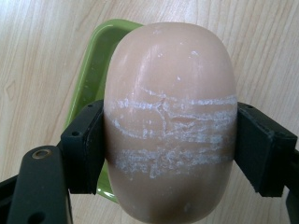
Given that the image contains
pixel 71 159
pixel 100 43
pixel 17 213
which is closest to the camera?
pixel 17 213

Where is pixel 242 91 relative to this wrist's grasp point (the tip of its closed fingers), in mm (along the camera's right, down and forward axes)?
(66, -18, 51)

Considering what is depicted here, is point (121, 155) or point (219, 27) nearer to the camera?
point (121, 155)

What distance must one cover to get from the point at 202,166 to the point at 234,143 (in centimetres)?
1.9

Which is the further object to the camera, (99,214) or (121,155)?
(99,214)

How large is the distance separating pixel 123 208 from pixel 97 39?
11.2 cm

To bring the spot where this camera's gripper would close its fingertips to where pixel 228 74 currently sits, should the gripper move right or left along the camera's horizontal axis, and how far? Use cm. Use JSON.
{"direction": "right", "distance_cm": 1.9}

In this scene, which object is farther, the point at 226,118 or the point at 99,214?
the point at 99,214

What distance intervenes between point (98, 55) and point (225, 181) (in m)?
0.117

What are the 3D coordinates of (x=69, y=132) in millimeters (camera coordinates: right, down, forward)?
(-26, 7, 66)

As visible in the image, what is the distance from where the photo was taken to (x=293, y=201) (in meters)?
0.065

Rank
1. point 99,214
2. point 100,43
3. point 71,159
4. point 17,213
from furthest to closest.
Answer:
point 99,214 > point 100,43 > point 71,159 > point 17,213

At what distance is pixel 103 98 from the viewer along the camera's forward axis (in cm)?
16.4

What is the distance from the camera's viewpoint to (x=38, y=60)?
0.645ft

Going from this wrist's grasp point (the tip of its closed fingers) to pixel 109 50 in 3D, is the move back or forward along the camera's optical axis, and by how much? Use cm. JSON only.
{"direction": "forward", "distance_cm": 3.8}

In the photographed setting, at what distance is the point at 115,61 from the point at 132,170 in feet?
0.128

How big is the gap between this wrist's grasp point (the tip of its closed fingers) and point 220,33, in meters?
0.096

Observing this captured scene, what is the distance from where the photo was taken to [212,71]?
67mm

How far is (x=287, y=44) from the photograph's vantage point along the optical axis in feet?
0.505

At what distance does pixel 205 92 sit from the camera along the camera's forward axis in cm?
6.5

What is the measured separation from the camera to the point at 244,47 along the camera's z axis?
0.160 meters

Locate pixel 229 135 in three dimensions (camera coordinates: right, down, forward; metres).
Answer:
(0.028, 0.008, 0.072)

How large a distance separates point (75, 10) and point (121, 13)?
0.046m

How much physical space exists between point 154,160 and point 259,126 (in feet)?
0.119

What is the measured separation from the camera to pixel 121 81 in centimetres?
6.8

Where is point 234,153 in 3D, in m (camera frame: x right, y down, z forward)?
(0.034, 0.016, 0.080)

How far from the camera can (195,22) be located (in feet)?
0.544
